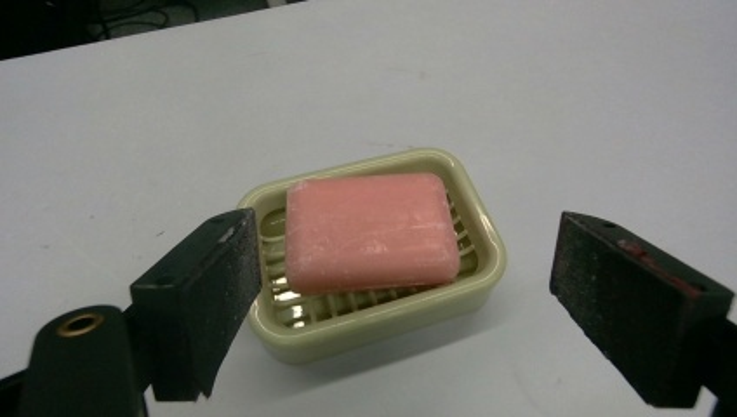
Measured from the camera, the pink soap @ (372,230) is 6.6 inches away.
Of the pair point (708,87) and point (391,218), the one farther out is point (708,87).
The estimated distance from the pink soap @ (372,230) to point (145,325) is 4.4 inches.
The distance separating point (346,296) and point (617,207) is roughly 6.9 inches.
Measured point to point, point (391,218) and point (381,258) are 0.8 inches apart.
